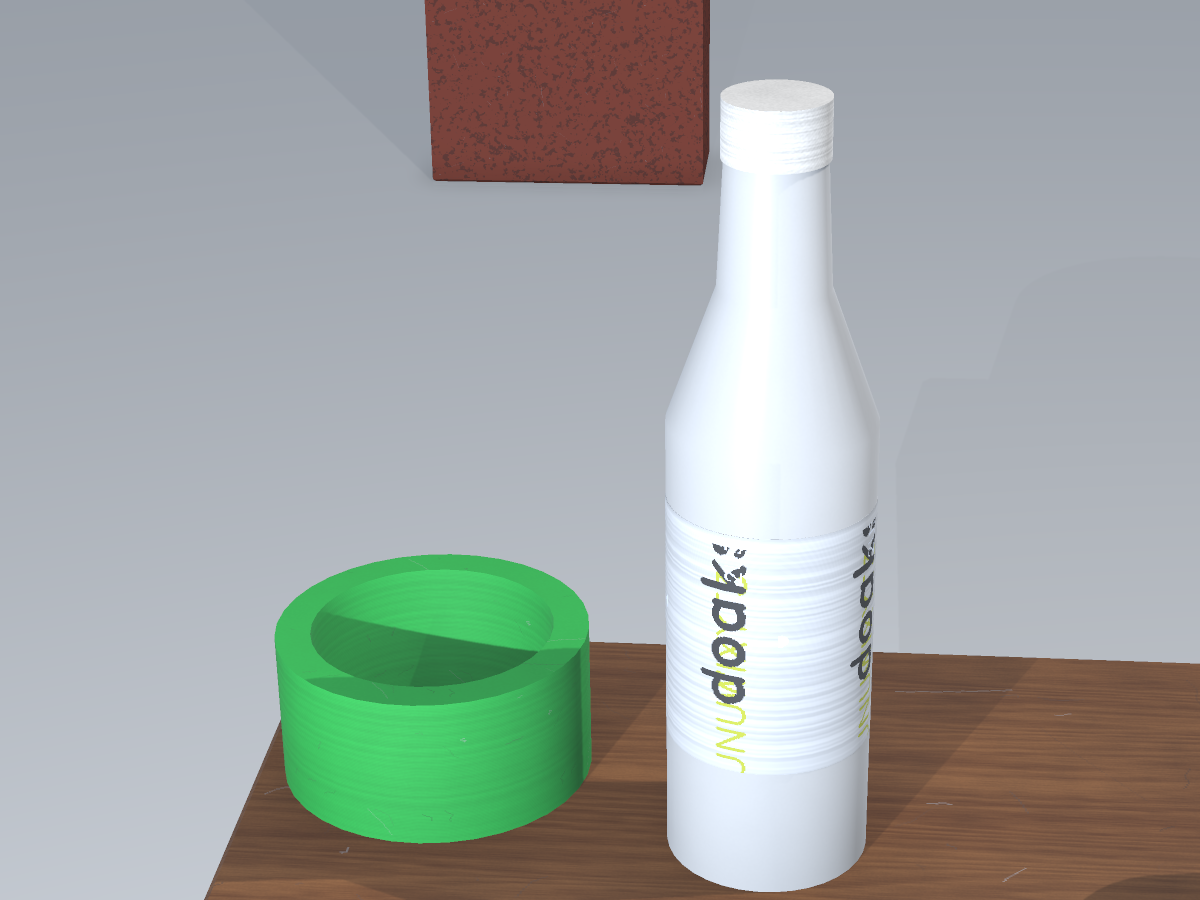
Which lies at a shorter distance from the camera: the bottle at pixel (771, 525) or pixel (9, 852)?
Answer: The bottle at pixel (771, 525).
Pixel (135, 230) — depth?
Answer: About 3.34 m.
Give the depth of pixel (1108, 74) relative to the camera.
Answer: About 3.95 m.
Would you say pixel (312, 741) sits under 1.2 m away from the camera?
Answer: Yes.
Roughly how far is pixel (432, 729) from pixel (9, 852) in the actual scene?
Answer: About 1.34 m.
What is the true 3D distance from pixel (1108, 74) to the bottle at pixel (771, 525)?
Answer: About 3.44 m.
